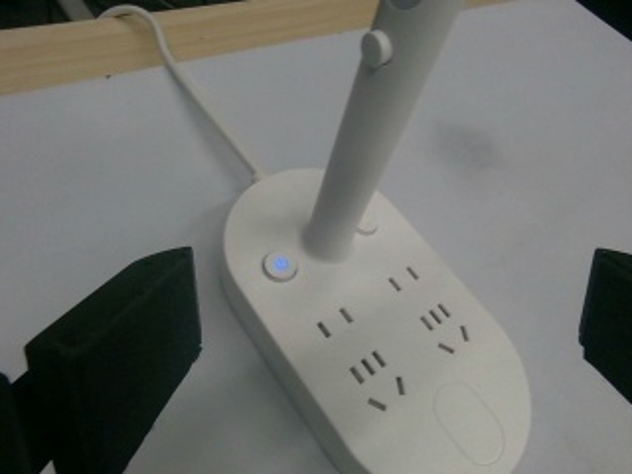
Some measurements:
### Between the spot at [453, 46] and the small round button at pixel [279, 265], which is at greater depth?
The spot at [453, 46]

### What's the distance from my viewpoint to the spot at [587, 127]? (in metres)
Roughly 0.381 m

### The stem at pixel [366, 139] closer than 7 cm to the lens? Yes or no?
No

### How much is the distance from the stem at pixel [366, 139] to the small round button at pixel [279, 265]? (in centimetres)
Roughly 7.8 cm

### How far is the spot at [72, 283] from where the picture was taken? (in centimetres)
Roughly 21.0 cm

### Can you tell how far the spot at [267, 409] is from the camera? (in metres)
Roughly 0.194 m

